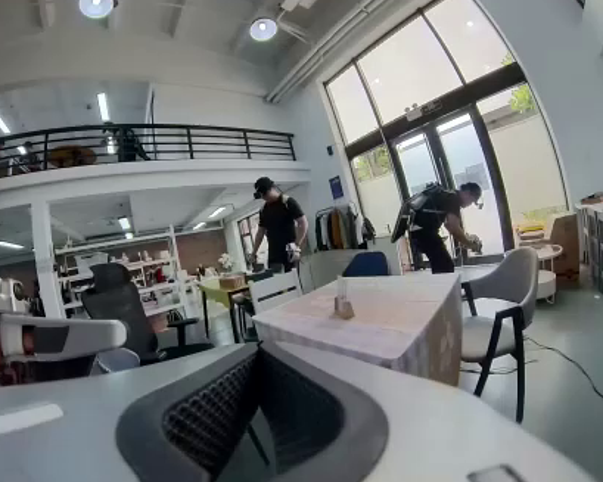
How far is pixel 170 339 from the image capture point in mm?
2976

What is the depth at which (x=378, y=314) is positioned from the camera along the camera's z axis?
0.76 metres

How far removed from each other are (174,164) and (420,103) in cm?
439.8

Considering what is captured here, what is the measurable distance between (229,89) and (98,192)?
377.3 centimetres

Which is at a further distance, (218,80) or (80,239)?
(80,239)

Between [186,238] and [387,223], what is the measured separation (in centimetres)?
623.2

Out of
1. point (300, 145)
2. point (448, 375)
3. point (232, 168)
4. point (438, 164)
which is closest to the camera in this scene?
point (448, 375)

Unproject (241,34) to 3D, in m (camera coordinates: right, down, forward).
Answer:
(-1.192, -4.739, 3.821)

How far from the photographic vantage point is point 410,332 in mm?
583

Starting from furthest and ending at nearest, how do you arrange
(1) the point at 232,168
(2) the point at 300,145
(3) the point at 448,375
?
(2) the point at 300,145 → (1) the point at 232,168 → (3) the point at 448,375

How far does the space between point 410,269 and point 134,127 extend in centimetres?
579.1

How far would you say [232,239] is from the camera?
7.68 meters

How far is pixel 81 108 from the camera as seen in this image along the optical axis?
3439 mm

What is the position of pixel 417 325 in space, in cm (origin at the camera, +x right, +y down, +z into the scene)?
(34.6, 24.4, 61.4)

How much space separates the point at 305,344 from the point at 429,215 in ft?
6.30

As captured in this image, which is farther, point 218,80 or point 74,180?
point 218,80

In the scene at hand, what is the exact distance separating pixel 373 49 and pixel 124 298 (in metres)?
5.62

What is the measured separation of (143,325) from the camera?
4.024ft

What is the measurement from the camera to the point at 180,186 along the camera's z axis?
3.35 meters

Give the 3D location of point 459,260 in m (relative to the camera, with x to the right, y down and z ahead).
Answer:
(2.687, 0.331, 3.492)

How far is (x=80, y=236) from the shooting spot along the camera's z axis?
486.1 centimetres

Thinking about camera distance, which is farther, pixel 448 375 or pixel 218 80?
pixel 218 80

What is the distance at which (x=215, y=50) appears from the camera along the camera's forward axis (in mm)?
4154
